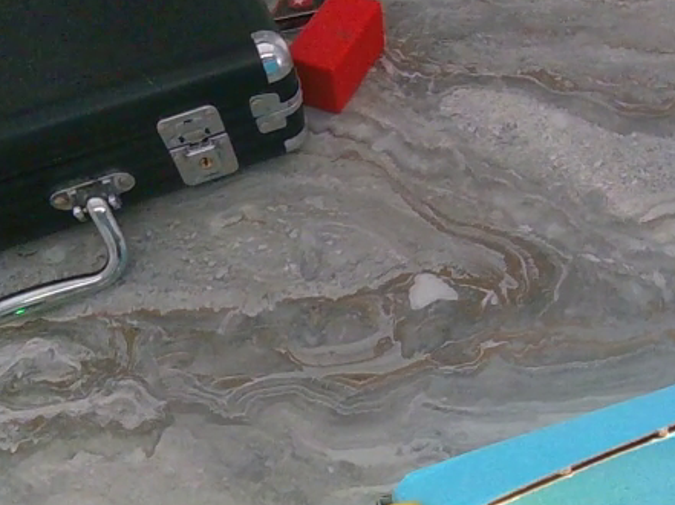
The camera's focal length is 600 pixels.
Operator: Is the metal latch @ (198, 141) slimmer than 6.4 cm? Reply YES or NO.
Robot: YES
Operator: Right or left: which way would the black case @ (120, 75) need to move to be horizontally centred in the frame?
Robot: right
